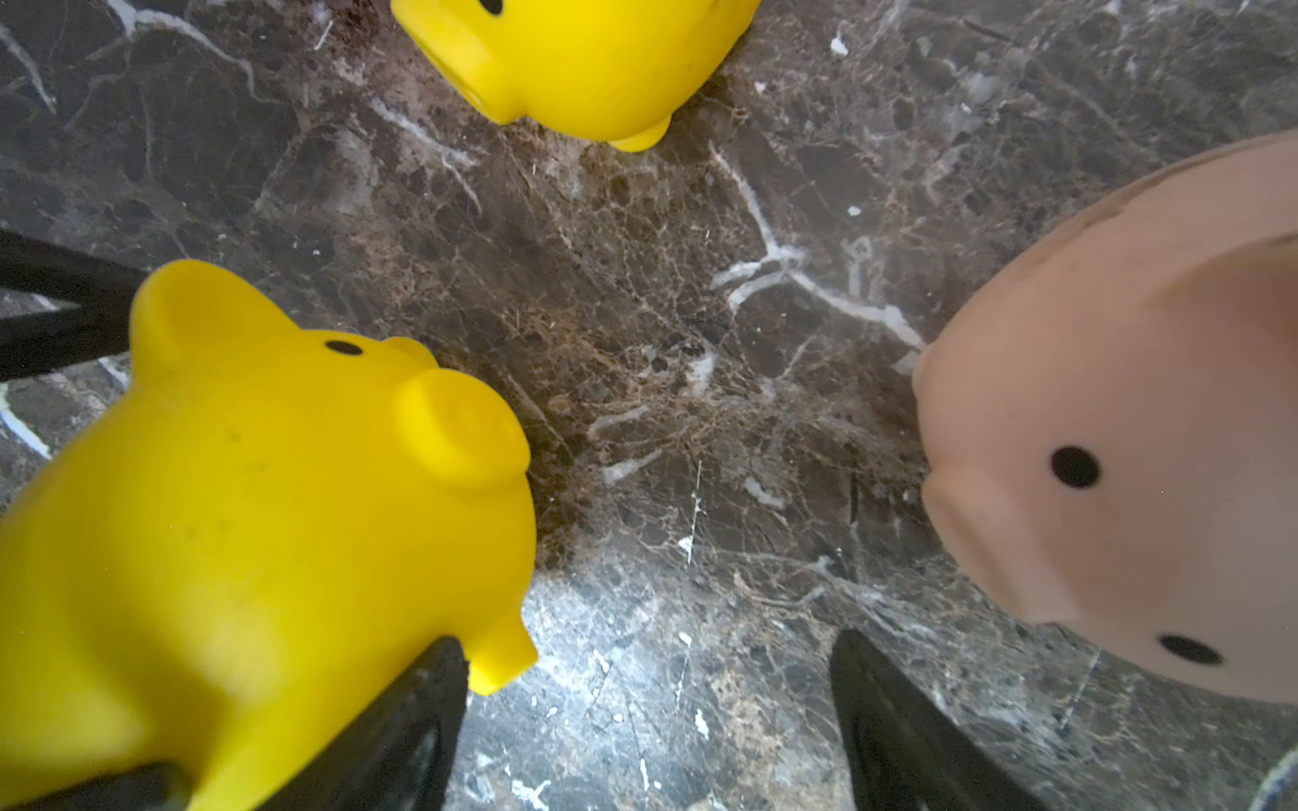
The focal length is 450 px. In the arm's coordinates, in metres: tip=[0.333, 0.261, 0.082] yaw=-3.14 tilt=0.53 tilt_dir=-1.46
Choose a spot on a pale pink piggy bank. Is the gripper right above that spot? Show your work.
Pale pink piggy bank: at (1106, 381)
Where the gripper would land: (660, 566)
Error right in the picture ≈ 0.083 m
Error up in the picture ≈ 0.054 m
Picture right, in the arm's axes = (cos(yaw), sin(yaw)) = (cos(-3.14), sin(-3.14)) = (-1.000, -0.002)
Picture up, in the arm's axes = (-sin(yaw), cos(yaw)) = (0.002, -1.000)
Move = error right * picture right + error up * picture up = 0.083 * (-1.000, -0.002) + 0.054 * (0.002, -1.000) = (-0.083, -0.054) m
Goal = tip + move = (0.333, 0.261) + (-0.083, -0.054) = (0.250, 0.207) m
Distance to move = sqrt((-0.083)^2 + (-0.054)^2) = 0.099 m
Lined up (within 0.02 m)? 0.099 >= 0.02, so no
